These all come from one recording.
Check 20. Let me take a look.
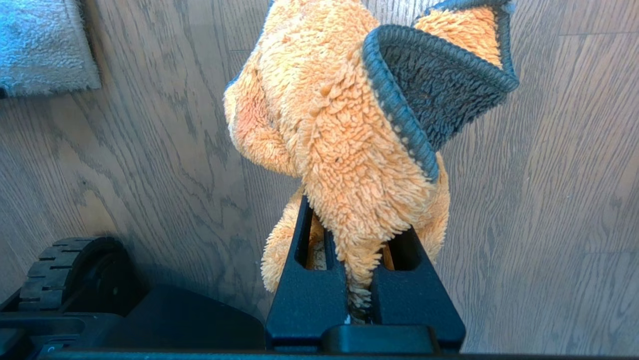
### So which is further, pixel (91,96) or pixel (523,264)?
Pixel (523,264)

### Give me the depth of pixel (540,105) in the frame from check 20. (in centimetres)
Roughly 41.3 cm

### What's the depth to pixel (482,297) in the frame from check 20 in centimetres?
Roughly 54.1 cm

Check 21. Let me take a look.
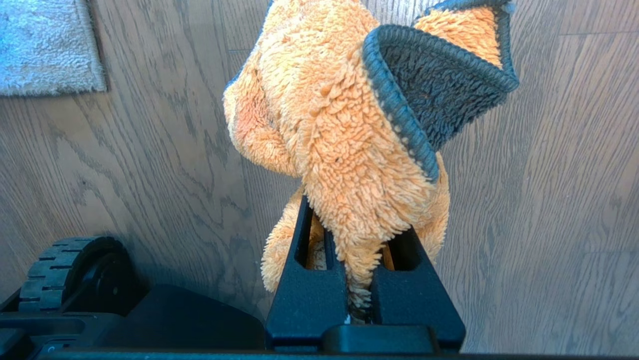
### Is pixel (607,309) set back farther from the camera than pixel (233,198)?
Yes

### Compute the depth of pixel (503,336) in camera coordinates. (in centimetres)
Roughly 58.0 cm

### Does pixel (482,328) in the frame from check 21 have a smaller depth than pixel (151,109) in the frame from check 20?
No

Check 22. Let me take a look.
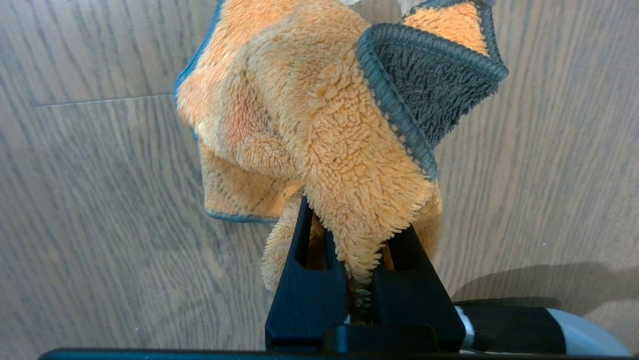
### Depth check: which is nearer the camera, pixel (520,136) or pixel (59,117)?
Pixel (59,117)

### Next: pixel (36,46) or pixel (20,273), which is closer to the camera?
Pixel (36,46)

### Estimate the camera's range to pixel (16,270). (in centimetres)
Roughly 23.4 cm

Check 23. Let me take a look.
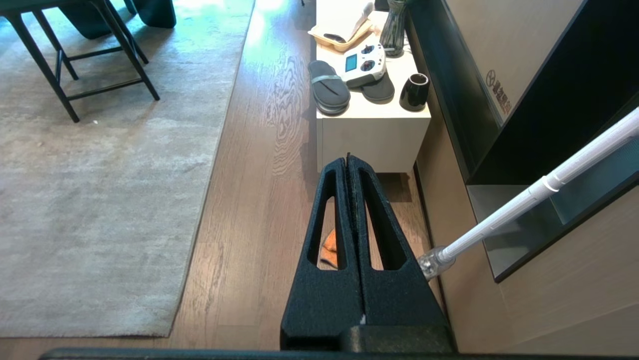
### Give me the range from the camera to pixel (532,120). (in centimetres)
Roughly 75.4 cm

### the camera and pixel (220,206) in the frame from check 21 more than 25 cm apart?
Yes

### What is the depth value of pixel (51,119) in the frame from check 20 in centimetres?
Roughly 41.2 cm

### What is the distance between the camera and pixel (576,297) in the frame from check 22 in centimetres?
Roughly 31.3 cm

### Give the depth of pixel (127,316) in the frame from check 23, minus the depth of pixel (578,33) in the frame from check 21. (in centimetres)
68.9 cm

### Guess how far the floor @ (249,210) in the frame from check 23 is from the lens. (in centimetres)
Roughly 133.2 cm

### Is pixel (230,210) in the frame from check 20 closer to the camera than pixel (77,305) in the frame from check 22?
No

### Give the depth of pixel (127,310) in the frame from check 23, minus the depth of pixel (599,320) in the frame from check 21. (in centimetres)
52.5 cm

